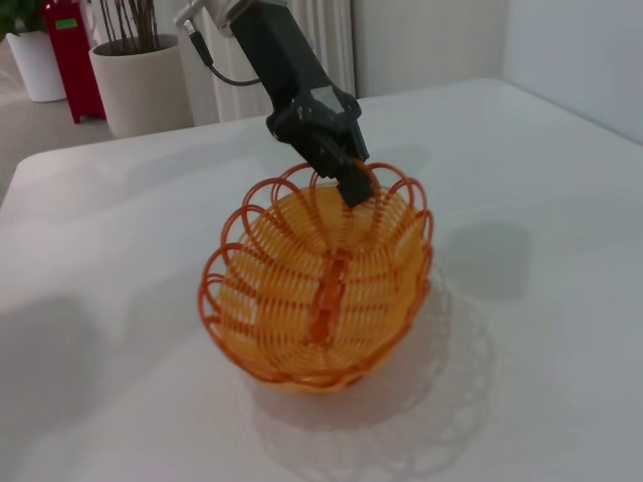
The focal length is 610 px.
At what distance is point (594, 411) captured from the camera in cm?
30.7

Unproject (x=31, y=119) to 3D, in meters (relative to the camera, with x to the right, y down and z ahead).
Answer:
(-1.195, -0.494, 2.477)

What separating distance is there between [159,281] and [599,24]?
48.6cm

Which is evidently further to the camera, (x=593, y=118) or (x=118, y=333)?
(x=593, y=118)

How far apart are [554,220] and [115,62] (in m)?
1.706

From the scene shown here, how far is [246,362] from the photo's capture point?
1.031 feet

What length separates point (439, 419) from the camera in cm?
30.9

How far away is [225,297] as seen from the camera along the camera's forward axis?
1.171 feet

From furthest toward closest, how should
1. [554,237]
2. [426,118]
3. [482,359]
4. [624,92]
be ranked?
[426,118] → [624,92] → [554,237] → [482,359]

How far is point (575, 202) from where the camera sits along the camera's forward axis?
49.4 centimetres

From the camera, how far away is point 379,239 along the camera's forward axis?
0.394m

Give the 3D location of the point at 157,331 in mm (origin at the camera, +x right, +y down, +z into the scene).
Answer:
(-110, 58, 392)

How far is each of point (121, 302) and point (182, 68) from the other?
166.9cm

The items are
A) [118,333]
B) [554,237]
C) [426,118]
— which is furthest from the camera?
[426,118]

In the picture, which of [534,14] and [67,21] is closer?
[534,14]

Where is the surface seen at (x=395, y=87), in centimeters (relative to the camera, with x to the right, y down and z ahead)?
(15.6, -35.8, 141.3)

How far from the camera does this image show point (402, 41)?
4.307 ft

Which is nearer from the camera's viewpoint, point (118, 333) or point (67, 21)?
point (118, 333)

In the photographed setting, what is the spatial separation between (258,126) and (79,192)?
0.724 ft

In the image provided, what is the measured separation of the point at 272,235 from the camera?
0.395m

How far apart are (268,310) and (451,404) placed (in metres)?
0.117

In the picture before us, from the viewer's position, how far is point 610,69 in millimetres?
601

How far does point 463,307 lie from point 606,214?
167 millimetres
